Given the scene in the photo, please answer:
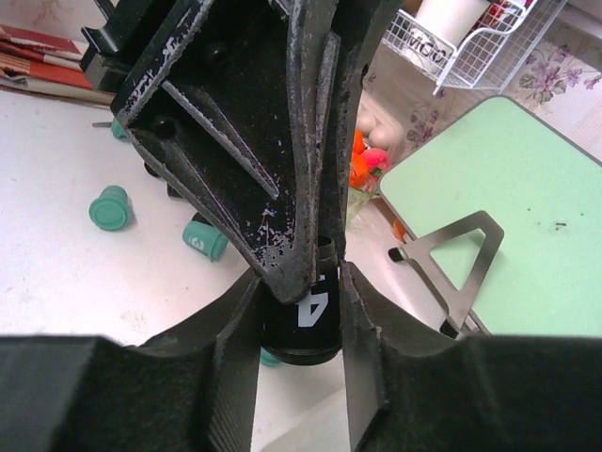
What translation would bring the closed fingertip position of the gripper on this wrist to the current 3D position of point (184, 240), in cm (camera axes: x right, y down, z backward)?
(-12.2, -0.5, -24.8)

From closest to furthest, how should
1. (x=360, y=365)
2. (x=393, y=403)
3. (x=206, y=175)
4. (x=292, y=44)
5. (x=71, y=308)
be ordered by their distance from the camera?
(x=393, y=403)
(x=360, y=365)
(x=292, y=44)
(x=206, y=175)
(x=71, y=308)

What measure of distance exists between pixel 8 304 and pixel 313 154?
11.71 inches

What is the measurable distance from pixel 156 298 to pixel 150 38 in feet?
0.91

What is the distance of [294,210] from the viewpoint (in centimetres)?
11.7

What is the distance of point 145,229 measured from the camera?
0.39 meters

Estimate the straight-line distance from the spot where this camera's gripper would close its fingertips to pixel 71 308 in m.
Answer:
0.25

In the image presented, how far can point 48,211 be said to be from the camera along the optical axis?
0.36m

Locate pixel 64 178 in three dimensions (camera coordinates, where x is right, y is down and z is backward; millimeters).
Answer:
(-258, -54, -394)

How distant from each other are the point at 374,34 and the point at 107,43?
95 millimetres

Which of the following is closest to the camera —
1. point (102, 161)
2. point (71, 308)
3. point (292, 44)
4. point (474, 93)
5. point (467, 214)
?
point (292, 44)

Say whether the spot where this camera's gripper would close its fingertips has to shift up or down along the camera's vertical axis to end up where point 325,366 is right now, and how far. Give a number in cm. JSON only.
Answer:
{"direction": "down", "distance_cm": 12.2}

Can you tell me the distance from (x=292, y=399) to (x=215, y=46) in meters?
0.30

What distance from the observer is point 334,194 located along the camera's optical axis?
0.14m

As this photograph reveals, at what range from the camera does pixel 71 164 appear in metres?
0.41

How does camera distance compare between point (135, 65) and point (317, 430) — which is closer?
point (135, 65)

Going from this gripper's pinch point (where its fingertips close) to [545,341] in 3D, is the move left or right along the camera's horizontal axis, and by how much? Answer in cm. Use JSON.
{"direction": "right", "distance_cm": 2.8}

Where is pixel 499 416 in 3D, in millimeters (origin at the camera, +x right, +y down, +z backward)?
(16, 16, -31)

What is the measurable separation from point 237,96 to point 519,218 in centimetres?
47.3

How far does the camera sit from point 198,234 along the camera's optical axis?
389mm

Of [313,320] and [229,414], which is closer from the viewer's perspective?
[229,414]

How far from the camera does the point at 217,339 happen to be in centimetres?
7.5

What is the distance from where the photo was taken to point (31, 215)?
0.35 m

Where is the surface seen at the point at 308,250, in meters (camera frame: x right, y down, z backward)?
(0.002, 0.007, -0.121)

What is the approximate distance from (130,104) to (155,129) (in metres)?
0.01

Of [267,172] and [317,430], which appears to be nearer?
[267,172]

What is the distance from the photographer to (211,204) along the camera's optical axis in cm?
12.4
